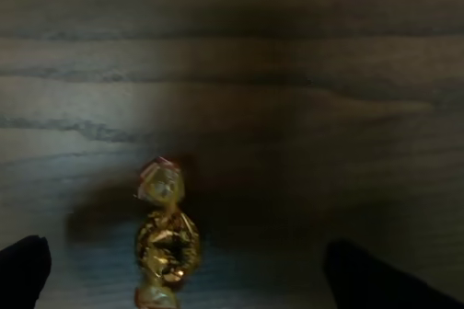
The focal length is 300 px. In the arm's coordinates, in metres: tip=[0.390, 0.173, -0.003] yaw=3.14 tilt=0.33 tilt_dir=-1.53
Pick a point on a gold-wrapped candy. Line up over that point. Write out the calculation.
Gold-wrapped candy: pixel (168, 238)
Going straight down, the gripper lands at: (190, 238)
Offset right in the image ≈ -0.007 m
Offset up in the image ≈ 0.000 m
Image right, in the arm's axes = (cos(yaw), sin(yaw)) = (cos(3.14), sin(3.14)) = (-1.000, 0.002)
Image up, in the arm's axes = (-sin(yaw), cos(yaw)) = (-0.002, -1.000)
Move = offset right × image right + offset up × image up = -0.007 × (-1.000, 0.002) + 0.000 × (-0.002, -1.000) = (0.007, 0.000) m
New position = tip + move = (0.390, 0.173) + (0.007, 0.000) = (0.397, 0.173) m
Length of the move = √(0.007² + 0.000²) = 0.007 m
Lined up before the move (within 0.02 m)? 0.007 < 0.02, so yes
